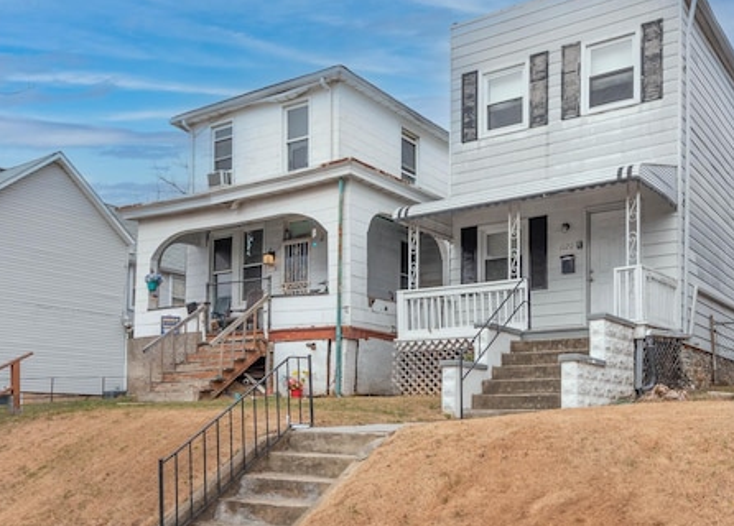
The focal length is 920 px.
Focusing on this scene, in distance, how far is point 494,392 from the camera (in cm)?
1340

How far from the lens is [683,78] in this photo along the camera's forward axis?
15570mm

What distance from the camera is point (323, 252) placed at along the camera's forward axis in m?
21.5

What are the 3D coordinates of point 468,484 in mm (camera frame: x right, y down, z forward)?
(758, 1653, 6917)

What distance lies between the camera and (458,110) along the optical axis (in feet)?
60.5

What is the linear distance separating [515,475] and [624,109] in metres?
10.9

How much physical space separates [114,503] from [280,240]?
1368 centimetres

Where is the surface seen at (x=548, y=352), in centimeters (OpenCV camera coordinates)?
(278, 137, 1405)

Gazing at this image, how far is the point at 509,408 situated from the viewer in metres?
12.8

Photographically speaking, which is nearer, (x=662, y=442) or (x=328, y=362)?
(x=662, y=442)

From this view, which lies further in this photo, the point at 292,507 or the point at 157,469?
the point at 157,469

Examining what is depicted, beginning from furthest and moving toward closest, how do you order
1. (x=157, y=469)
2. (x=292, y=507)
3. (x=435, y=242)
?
(x=435, y=242) > (x=157, y=469) > (x=292, y=507)

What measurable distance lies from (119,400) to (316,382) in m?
3.93

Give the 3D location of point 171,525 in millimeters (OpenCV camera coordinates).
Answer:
(-1715, 2308, 8240)

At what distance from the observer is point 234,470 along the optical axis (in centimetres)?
887

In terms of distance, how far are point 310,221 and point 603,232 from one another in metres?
7.79

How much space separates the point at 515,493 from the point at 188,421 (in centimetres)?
526

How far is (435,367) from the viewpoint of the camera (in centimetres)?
1682

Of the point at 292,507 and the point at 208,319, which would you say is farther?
the point at 208,319

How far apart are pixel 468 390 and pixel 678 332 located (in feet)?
13.5

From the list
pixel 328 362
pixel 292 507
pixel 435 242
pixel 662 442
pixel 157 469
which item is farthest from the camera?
pixel 435 242

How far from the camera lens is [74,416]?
12.8 meters

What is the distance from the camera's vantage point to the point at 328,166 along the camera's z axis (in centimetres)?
1921
